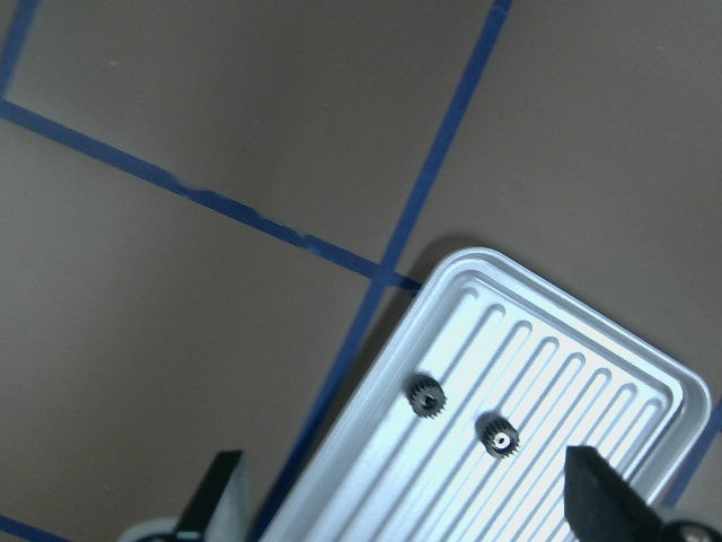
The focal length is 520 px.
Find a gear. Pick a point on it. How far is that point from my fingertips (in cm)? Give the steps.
Where the fingertips would meet: at (401, 460), depth ≈ 16.0 cm
Gear: at (426, 398), depth ≈ 31.8 cm
Ahead = object depth - fingertip depth = 31.8 - 16.0 = 15.8 cm
Right of the fingertips ≈ 2.7 cm
Down from the fingertips ≈ 1.9 cm
Total distance = √(ahead² + right² + down²) = √(15.8² + 2.7² + 1.9²) = 16.1 cm
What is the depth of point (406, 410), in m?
0.325
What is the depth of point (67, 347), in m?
0.313
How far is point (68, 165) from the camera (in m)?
0.298
